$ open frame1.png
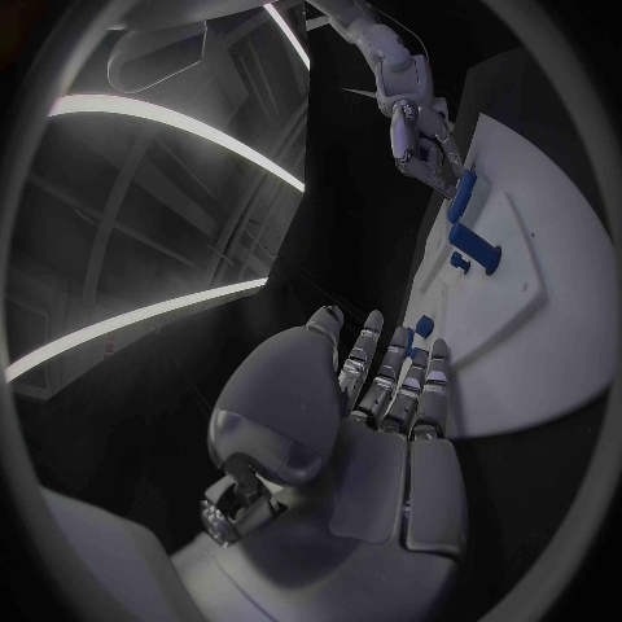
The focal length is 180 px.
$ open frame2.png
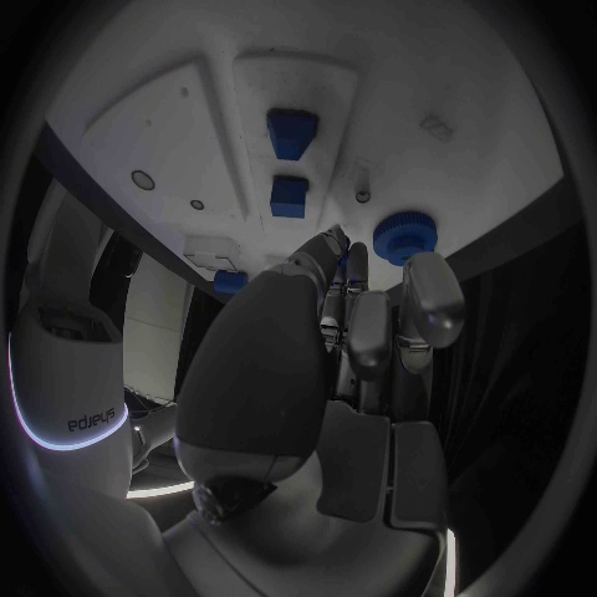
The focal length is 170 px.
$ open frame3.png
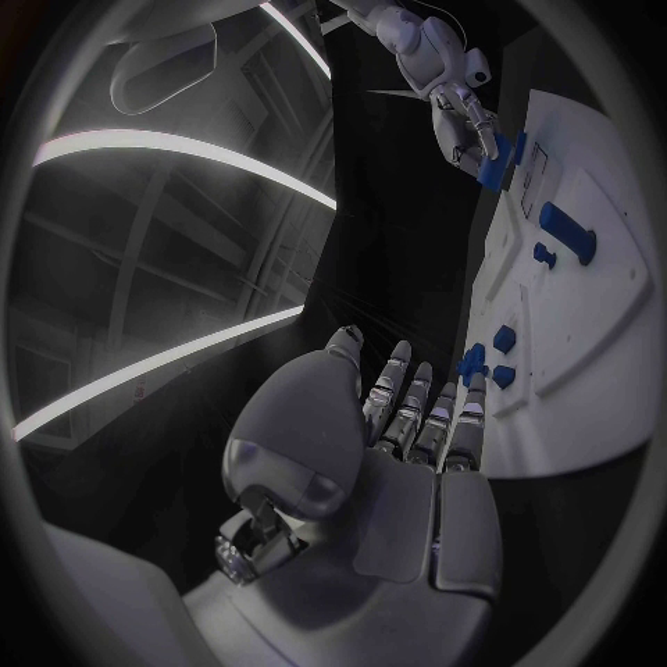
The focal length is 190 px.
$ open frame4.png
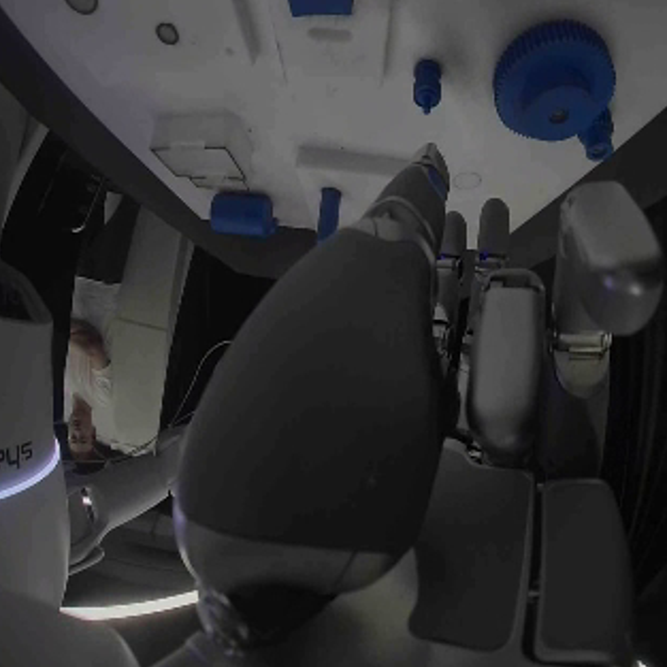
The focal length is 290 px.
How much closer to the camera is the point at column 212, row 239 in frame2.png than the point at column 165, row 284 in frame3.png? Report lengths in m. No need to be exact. 1.54m.
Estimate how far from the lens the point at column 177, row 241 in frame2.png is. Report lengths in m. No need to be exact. Roughly 0.20m.
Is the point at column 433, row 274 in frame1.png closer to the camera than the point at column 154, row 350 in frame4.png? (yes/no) Yes.
